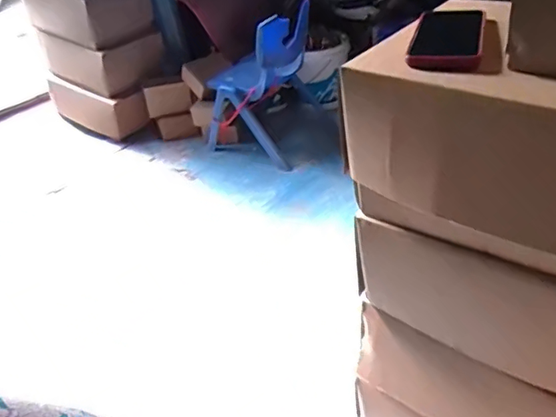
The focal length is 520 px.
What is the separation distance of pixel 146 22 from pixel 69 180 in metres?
0.60

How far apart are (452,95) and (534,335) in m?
0.31

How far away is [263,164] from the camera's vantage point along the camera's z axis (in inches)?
66.23

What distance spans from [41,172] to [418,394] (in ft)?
4.95

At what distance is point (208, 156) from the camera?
173.2 cm

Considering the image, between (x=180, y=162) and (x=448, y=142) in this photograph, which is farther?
(x=180, y=162)

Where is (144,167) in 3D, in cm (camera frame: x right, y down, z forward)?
(-44.3, -14.0, 176.9)

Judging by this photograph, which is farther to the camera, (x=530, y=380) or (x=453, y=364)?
(x=453, y=364)

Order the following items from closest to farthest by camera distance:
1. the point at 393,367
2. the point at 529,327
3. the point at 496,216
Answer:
the point at 496,216
the point at 529,327
the point at 393,367

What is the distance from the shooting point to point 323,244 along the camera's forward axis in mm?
1533

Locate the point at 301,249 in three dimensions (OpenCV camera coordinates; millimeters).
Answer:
(75, 122, 1561)

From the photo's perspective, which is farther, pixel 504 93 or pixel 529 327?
pixel 529 327

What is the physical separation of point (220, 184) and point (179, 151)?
226mm

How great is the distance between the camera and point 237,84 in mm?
1618

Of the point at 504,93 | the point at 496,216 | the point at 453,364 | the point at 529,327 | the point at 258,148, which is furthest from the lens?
the point at 258,148

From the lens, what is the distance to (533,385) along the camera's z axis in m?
0.62

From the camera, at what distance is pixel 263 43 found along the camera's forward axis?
145.6 centimetres

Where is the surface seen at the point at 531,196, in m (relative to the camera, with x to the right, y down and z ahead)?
(0.259, -0.012, 0.508)

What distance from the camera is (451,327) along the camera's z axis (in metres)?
0.67

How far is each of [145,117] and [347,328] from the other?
1015 mm

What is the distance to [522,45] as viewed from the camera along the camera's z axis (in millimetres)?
468

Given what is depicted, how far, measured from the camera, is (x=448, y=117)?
1.596ft

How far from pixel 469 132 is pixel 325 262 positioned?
108.6 cm
